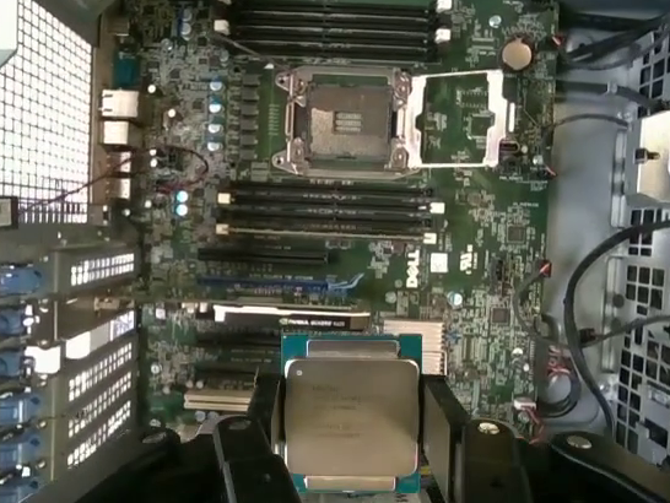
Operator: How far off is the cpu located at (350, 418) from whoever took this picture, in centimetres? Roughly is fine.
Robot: 16 cm
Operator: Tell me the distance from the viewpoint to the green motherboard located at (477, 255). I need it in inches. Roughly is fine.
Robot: 14 in
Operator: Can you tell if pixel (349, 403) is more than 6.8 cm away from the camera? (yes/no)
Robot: Yes
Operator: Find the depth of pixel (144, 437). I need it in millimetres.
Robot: 102 mm
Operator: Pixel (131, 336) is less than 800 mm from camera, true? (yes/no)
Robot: Yes
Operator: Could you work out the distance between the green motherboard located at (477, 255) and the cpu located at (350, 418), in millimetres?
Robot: 219 mm
